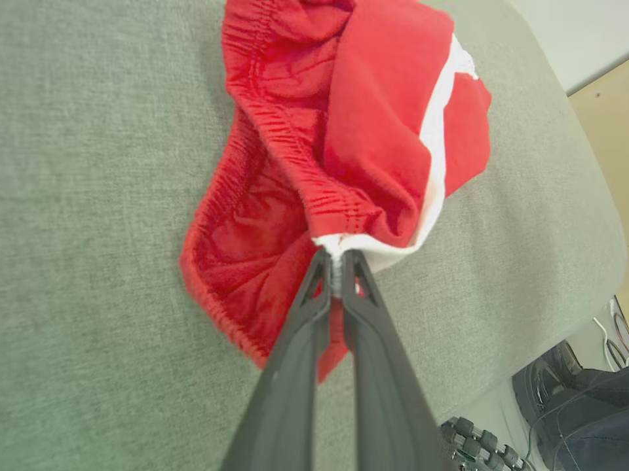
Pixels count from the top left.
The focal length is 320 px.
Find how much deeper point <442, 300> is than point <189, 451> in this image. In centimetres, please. 8.3 cm
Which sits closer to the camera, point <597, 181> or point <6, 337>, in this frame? Point <6, 337>
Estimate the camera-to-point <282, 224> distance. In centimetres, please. 15.2 cm
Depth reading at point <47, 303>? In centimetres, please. 11.0 cm
